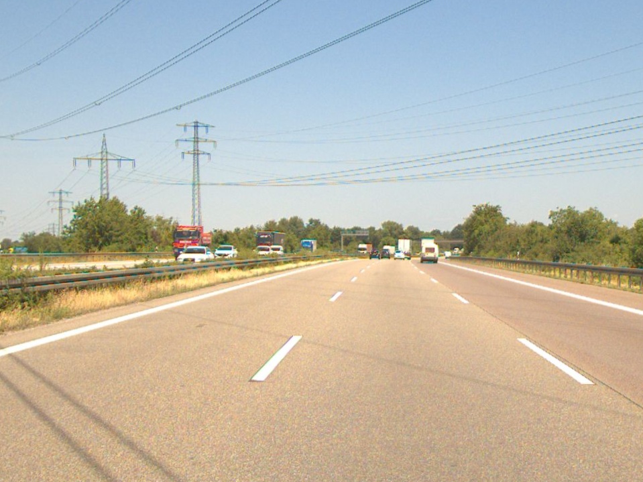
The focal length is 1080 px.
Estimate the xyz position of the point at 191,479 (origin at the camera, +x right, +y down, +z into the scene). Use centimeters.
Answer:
(-85, 150, 724)

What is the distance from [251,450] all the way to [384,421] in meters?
1.72

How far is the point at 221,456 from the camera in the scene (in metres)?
7.96

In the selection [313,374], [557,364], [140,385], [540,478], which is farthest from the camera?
[557,364]

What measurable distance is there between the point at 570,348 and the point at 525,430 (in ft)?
25.9

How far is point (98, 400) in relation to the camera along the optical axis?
10.9m

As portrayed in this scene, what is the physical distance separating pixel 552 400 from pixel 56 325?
13.4 metres

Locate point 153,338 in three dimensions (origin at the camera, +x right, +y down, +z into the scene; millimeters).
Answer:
(-2777, 1552, 18330)

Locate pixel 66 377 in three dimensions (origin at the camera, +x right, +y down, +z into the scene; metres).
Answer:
(-2.97, 1.52, 12.93)

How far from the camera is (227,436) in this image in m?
8.83

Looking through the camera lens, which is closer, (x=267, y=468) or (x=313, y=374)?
(x=267, y=468)

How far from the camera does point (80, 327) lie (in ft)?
68.2

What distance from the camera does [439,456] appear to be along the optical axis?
8010 millimetres

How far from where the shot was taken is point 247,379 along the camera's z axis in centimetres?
1255

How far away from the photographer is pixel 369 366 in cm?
1426

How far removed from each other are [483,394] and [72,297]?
15.9 metres

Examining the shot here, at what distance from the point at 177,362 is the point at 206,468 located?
7.07 metres

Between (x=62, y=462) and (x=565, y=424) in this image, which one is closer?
(x=62, y=462)

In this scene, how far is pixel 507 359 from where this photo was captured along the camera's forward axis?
48.9 feet

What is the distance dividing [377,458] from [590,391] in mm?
4438

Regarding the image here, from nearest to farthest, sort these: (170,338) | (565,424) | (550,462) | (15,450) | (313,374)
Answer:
1. (550,462)
2. (15,450)
3. (565,424)
4. (313,374)
5. (170,338)

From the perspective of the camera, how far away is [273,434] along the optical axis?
350 inches

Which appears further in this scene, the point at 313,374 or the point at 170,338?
the point at 170,338
